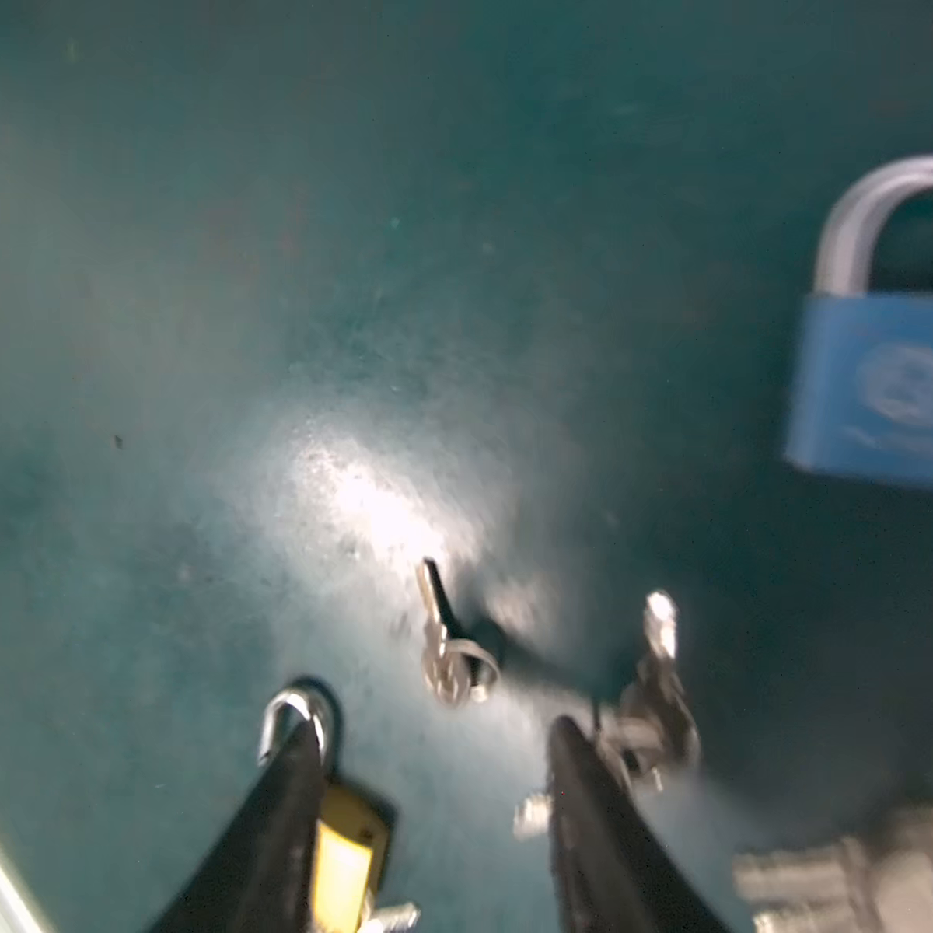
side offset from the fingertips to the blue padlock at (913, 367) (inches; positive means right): 2.6
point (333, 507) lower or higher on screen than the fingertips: higher
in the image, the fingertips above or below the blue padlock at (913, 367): below
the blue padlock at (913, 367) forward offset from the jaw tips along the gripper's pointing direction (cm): 0.7
